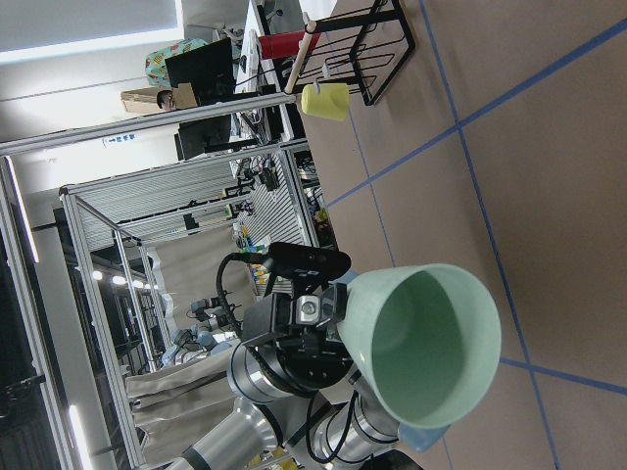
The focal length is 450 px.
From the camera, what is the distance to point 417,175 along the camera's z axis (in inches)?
35.10

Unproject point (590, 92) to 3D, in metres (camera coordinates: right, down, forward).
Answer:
(0.303, -0.154, 0.493)

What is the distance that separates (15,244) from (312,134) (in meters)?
0.93

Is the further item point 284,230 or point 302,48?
point 284,230

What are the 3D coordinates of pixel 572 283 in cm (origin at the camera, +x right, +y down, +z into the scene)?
(33.8, 6.6, 58.9)

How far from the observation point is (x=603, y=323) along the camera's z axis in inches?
21.93

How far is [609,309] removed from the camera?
1.784ft

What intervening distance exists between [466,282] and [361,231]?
99.8cm

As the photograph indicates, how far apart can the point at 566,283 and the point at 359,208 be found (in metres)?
0.68

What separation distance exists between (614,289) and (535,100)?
0.814 ft

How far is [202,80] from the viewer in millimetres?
2185

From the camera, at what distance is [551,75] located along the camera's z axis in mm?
536

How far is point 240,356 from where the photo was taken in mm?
484

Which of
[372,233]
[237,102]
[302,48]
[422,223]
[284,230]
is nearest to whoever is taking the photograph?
[302,48]

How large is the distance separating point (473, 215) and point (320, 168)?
0.77 meters

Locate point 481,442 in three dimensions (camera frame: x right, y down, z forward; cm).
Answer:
(34.4, 42.9, 92.6)

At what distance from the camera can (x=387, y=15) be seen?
78.4 centimetres

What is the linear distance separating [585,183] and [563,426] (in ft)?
1.26

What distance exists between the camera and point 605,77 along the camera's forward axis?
0.47m

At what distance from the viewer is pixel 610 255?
0.52 meters

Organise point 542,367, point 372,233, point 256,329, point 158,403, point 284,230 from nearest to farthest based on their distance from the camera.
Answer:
1. point 256,329
2. point 542,367
3. point 372,233
4. point 158,403
5. point 284,230

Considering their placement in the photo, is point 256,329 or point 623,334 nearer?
point 256,329

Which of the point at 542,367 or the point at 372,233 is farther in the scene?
the point at 372,233
